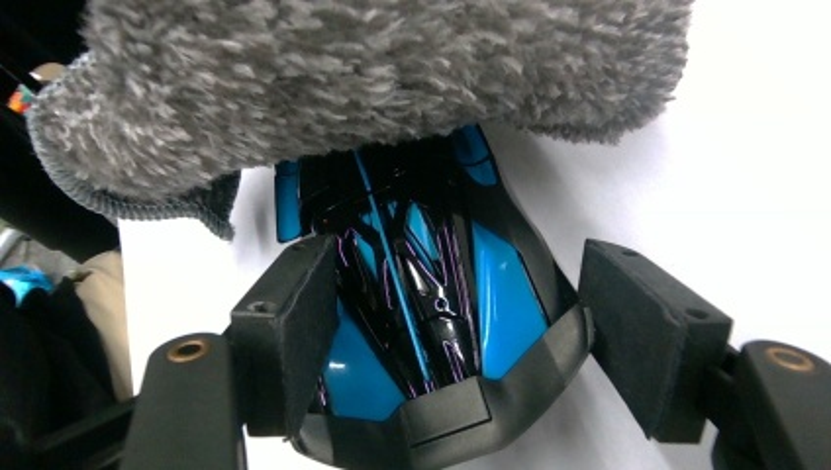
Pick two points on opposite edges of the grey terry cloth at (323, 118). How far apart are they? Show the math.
Real size ~ 13.6 cm
Endpoints: (30, 118), (649, 118)
Size in pixels = 649 - 30 = 619 px
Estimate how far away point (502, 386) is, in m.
0.079
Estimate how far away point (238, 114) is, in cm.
7.7
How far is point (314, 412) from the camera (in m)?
0.084
